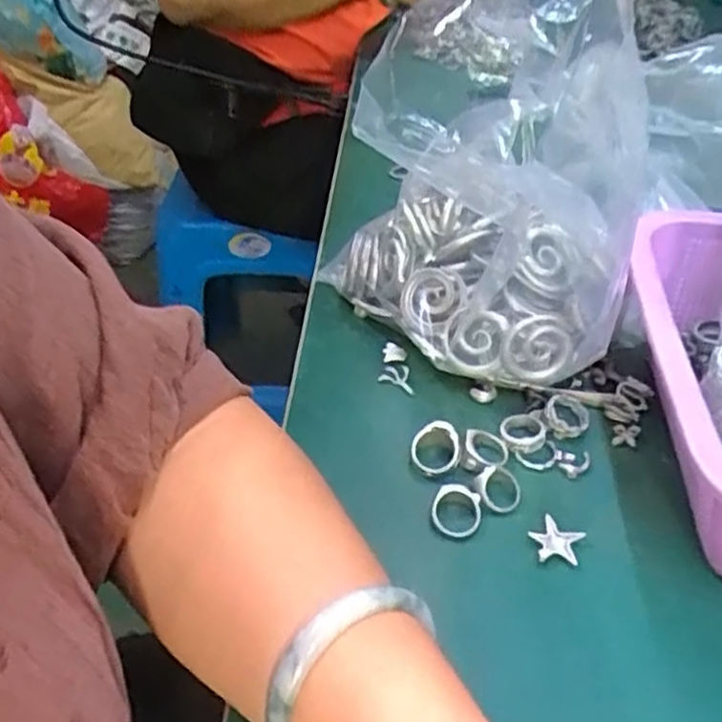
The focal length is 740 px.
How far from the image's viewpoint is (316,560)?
262 mm

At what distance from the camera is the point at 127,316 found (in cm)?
27.6

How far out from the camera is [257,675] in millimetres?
260

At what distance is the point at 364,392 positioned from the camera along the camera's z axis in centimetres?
41.5

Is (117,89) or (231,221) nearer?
(231,221)

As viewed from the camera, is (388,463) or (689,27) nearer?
(388,463)

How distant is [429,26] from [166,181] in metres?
1.098

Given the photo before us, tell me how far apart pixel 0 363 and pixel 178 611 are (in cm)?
11.4

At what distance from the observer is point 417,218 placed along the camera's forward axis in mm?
427

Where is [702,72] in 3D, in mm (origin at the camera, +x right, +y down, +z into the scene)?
(266, -225, 578)

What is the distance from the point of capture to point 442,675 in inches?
9.12

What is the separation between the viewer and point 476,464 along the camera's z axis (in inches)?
14.49

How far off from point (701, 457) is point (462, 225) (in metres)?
0.194

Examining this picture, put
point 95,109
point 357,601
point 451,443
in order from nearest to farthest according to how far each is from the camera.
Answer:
point 357,601, point 451,443, point 95,109

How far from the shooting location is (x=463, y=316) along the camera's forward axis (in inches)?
16.06

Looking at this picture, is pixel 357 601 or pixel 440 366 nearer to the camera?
pixel 357 601

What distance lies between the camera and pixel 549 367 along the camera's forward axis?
392 millimetres

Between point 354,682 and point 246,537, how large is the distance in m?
0.066

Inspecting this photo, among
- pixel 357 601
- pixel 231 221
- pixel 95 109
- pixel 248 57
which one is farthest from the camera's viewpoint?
pixel 95 109

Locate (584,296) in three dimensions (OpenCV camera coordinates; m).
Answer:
(0.117, -0.034, 0.388)

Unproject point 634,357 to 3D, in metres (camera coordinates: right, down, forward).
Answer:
(0.170, -0.002, 0.460)

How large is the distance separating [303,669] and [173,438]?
9.9cm

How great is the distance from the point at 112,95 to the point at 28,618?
1.559 meters
